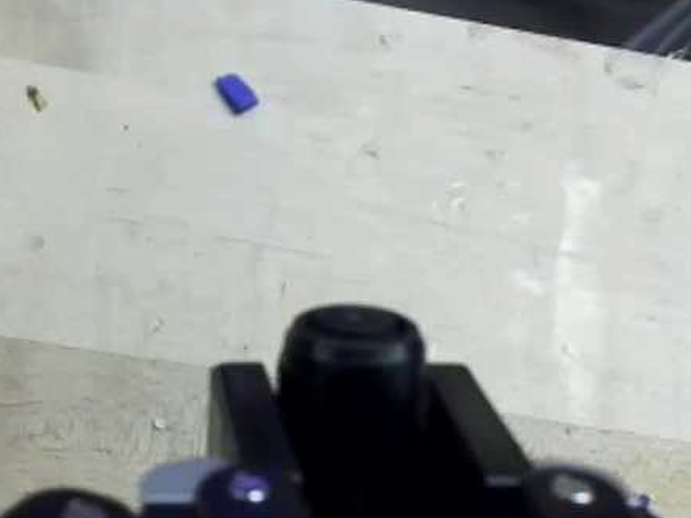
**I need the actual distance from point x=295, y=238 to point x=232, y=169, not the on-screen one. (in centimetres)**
3.0

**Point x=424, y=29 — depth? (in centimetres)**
41.1

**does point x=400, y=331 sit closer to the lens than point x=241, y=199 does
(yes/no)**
Yes.

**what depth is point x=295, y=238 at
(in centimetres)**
37.4

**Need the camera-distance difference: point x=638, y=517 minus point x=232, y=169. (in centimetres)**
-24.3

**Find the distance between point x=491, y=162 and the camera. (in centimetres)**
40.3

